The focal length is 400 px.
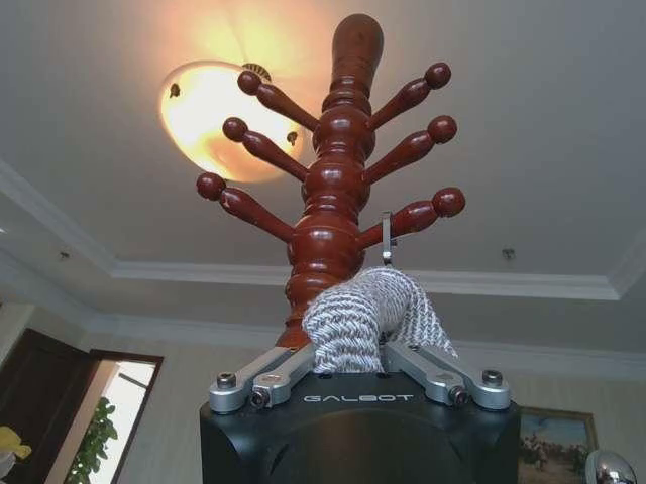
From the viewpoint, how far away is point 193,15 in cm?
145.6

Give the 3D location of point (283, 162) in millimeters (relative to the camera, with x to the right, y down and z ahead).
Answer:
(-49, -99, 463)

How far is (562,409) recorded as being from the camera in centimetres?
301.8

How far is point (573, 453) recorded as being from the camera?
2859mm

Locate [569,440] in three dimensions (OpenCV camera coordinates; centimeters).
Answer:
(180.3, 142.1, 290.2)

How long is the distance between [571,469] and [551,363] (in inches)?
29.91

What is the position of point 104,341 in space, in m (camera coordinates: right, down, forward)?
(-2.255, 0.962, 4.039)

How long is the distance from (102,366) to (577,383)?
4274 millimetres

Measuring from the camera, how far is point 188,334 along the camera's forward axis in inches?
154.18

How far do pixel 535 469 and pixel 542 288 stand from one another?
1381 millimetres

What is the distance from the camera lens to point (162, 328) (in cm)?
399.8

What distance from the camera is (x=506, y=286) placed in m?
2.62

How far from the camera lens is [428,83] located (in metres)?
0.48

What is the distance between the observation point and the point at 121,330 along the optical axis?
4078 mm

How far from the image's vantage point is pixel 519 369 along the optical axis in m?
3.25

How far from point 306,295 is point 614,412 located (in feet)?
11.69
